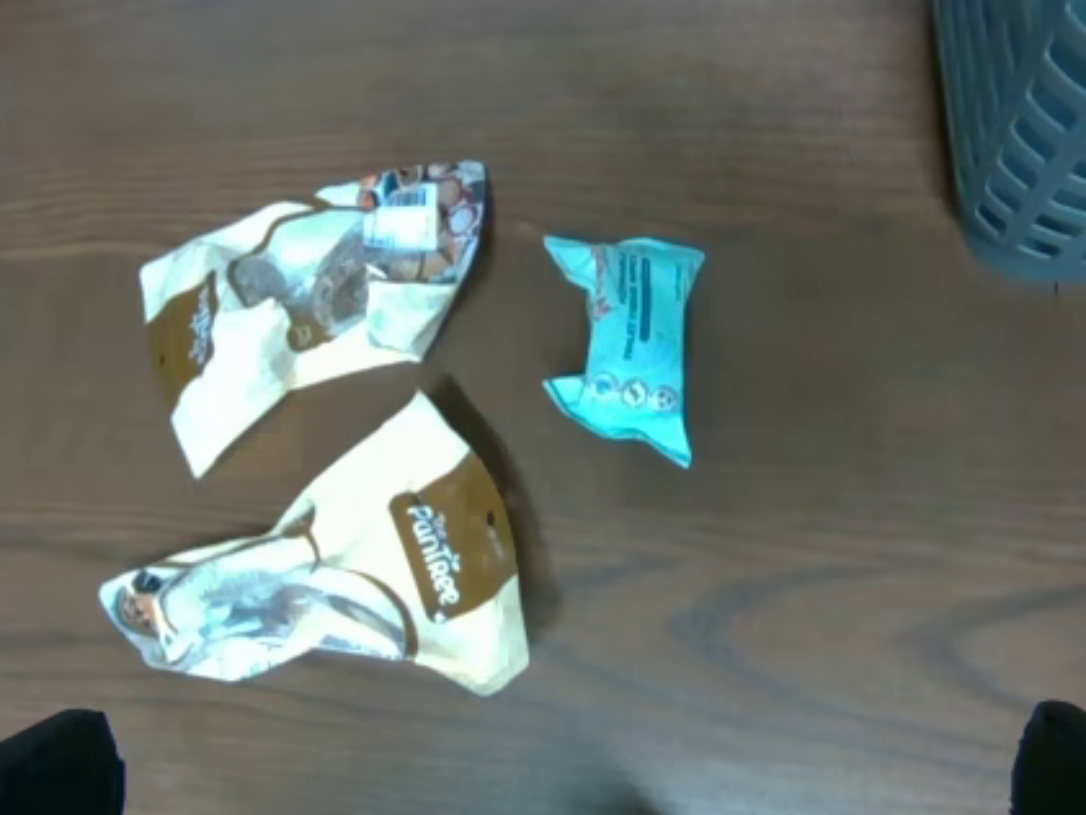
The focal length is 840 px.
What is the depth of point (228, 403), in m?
0.466
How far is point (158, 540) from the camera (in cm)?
48.2
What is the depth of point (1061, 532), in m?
0.394
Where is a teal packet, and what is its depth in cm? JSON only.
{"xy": [625, 398], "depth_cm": 40.4}
